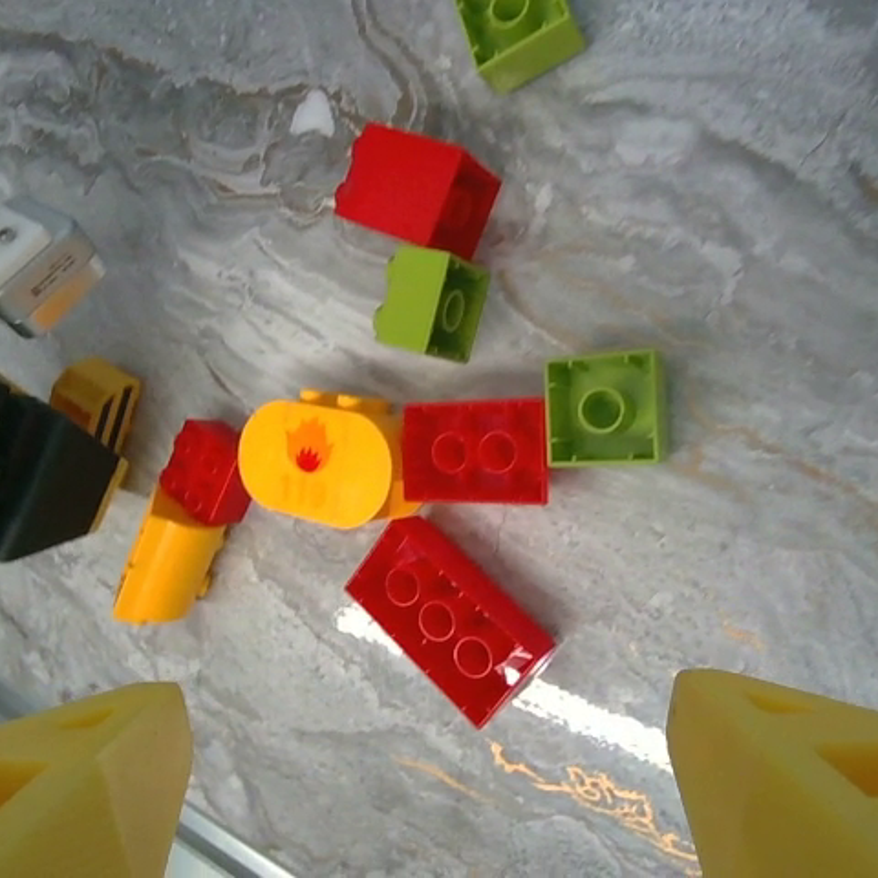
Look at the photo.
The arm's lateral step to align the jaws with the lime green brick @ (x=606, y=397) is 5.3 cm to the right.
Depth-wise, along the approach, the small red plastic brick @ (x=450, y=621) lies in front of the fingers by 11.2 cm.
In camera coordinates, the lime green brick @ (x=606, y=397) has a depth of 20.6 cm.
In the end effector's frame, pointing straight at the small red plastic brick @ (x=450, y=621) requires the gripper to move down.
